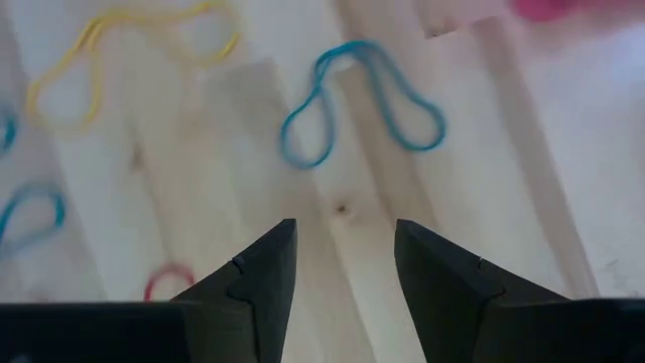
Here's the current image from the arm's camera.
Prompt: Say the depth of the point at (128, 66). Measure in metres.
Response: 0.189

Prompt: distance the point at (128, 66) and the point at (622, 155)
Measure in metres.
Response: 0.288

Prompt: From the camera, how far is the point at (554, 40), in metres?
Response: 0.184

